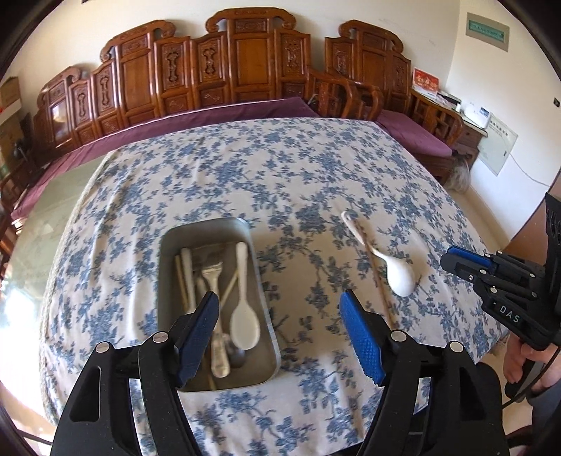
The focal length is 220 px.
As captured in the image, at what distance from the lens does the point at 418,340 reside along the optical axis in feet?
0.767

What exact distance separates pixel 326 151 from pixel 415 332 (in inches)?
17.92

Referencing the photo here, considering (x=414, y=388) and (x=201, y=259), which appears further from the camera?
(x=201, y=259)

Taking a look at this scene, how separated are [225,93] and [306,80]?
0.490m

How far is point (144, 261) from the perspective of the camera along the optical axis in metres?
0.296

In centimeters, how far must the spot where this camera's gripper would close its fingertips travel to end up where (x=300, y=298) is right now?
15.3

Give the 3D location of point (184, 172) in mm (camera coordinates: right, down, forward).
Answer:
(-215, -148, 436)

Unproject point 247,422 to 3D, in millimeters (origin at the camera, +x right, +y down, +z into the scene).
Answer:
(-37, 205, 174)

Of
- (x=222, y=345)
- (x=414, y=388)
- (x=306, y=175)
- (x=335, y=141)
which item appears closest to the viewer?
(x=414, y=388)

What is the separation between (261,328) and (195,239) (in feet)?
0.514

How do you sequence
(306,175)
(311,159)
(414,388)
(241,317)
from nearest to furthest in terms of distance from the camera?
(414,388) → (241,317) → (306,175) → (311,159)

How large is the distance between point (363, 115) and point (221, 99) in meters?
0.802

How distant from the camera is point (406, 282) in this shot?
27.1 cm

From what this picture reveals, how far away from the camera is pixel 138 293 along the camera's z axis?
0.260 m

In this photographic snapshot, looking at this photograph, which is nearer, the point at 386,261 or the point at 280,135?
the point at 386,261

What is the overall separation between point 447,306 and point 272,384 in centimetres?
29.5

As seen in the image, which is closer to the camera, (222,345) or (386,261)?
(222,345)

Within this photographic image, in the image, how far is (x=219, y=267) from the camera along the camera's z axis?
10.73 inches

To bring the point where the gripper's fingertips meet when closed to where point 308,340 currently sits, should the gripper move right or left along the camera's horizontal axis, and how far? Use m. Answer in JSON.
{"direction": "right", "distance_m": 0.035}

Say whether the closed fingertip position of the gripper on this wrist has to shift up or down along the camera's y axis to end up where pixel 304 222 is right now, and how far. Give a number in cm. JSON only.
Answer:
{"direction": "up", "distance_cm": 6.1}

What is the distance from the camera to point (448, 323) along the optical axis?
0.803 feet

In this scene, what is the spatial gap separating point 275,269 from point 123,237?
0.943 ft

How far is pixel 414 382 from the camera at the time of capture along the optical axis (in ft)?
0.163

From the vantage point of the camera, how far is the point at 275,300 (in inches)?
10.74

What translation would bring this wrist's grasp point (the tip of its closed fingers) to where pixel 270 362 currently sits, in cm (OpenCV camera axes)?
(-1.1, 11.0, 9.4)

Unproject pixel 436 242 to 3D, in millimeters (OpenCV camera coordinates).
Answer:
(307, 7, 344)

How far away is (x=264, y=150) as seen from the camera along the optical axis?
0.499m
